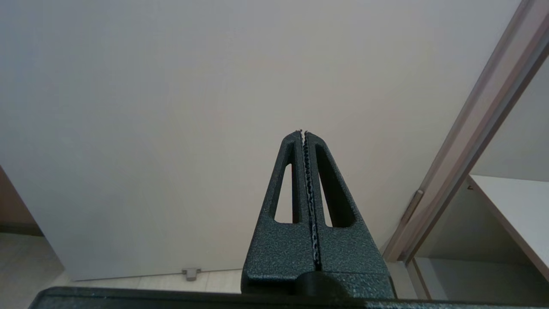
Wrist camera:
The spot at 514,40 lies at roughly 46.4cm from the camera.
The bare door at 171,129 lies at roughly 55.8cm from the camera.
From the look of it, the spot at 224,149 is 59.6cm from the camera.
Relative to the camera, the spot at 414,123 sits at a depth of 57.6cm.
